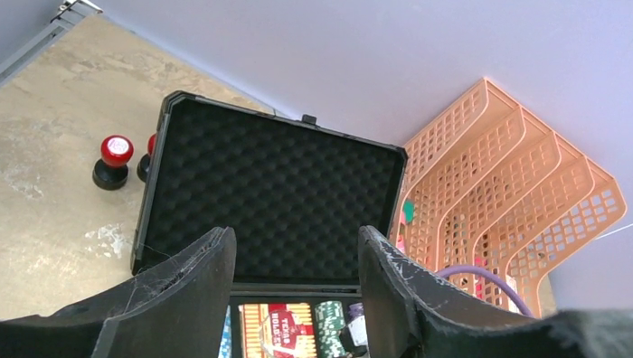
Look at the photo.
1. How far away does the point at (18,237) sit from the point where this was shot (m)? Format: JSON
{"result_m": 0.423}
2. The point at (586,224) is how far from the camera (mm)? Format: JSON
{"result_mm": 700}
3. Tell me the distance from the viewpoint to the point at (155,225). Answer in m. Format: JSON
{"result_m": 0.425}
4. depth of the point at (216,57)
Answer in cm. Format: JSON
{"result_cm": 69.3}
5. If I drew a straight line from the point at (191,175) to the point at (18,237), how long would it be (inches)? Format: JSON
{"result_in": 7.8}
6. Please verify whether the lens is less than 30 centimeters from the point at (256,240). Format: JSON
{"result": false}
